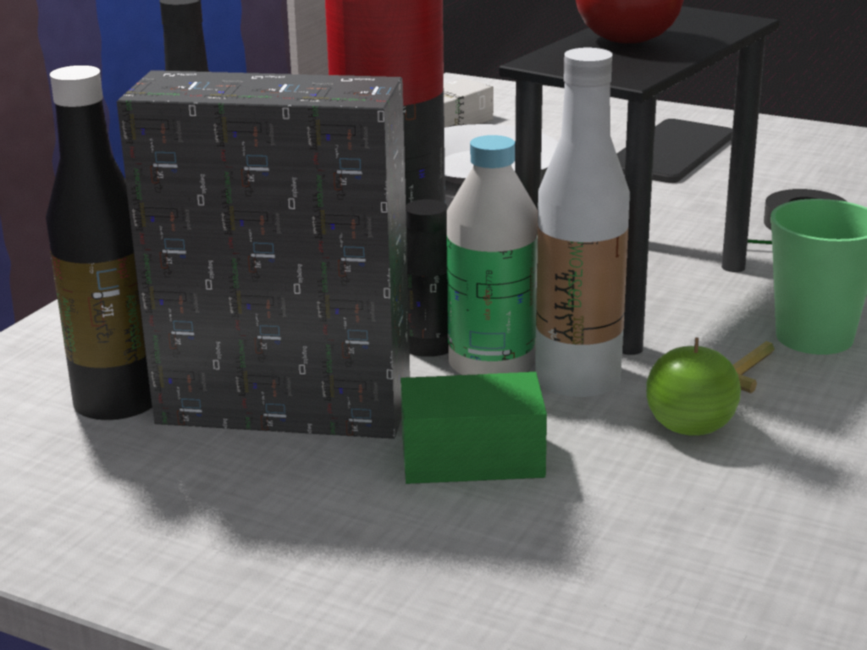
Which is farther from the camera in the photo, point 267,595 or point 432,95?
point 432,95

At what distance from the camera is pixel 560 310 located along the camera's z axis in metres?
0.964

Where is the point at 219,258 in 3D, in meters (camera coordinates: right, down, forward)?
(-0.133, -0.041, 0.901)

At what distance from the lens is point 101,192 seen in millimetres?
909

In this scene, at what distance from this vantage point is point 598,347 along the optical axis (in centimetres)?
97.3

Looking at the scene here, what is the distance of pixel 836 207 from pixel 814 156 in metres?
0.377

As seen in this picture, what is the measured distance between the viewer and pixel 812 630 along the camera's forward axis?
75.9 centimetres

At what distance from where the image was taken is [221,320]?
3.020 feet

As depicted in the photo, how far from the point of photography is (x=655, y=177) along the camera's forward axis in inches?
53.37

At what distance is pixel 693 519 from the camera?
853mm

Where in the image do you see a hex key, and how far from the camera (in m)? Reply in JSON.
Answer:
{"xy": [751, 362], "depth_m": 1.016}

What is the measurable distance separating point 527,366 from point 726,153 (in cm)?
50.2

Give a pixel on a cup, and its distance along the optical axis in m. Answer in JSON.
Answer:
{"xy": [819, 273], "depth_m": 1.003}

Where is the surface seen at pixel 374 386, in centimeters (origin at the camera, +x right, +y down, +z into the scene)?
(-3.8, 3.9, 92.5)

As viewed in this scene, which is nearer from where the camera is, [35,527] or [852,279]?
[35,527]

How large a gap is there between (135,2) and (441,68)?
542 mm

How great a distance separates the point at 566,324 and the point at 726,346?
0.152 metres

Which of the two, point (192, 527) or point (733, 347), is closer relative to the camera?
point (192, 527)

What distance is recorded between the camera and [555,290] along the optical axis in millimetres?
960
